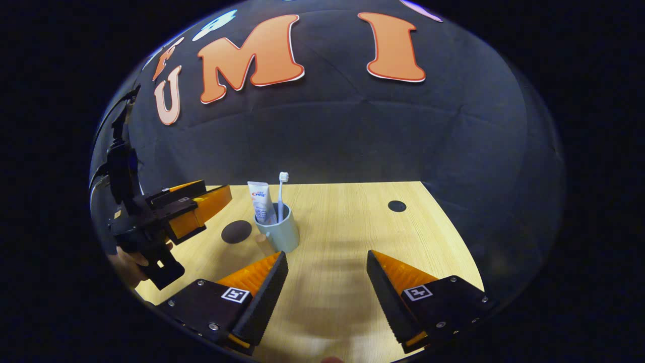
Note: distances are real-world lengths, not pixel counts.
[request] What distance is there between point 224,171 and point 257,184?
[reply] 17.5 in
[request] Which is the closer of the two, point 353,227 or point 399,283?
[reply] Point 399,283
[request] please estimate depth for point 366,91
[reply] 13.4 in
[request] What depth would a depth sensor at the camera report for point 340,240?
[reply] 13.4 in
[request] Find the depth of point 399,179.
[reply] 20.7 in
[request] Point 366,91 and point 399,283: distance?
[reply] 17.4 in
